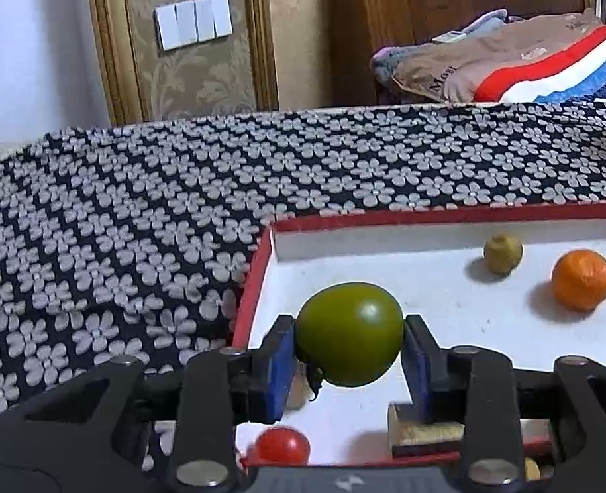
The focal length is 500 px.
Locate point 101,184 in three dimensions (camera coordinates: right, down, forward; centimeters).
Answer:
(-23.0, -6.6, 52.7)

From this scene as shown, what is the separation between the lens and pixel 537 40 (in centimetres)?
134.1

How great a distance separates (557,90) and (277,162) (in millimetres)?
953

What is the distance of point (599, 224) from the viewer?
35.5 cm

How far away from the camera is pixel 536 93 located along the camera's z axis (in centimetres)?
104.0

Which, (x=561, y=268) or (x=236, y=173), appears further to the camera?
(x=236, y=173)

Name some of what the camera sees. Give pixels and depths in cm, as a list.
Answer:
- round fruit (350, 334): 13.8 cm
- tablecloth (102, 232): 45.0 cm
- orange (582, 279): 29.0 cm

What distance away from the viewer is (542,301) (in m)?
0.318

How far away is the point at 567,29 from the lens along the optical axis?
1496 mm

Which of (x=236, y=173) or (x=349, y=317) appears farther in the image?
(x=236, y=173)

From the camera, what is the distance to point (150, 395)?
0.094m

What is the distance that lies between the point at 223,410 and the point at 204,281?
291 millimetres

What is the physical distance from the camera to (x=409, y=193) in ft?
1.527

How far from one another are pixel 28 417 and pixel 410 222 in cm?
32.0

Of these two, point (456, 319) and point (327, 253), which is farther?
point (327, 253)

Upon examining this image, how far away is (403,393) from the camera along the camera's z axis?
0.275 m

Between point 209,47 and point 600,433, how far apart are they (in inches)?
42.38

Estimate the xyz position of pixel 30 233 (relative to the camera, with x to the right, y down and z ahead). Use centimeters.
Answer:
(-28.2, -0.9, 45.8)
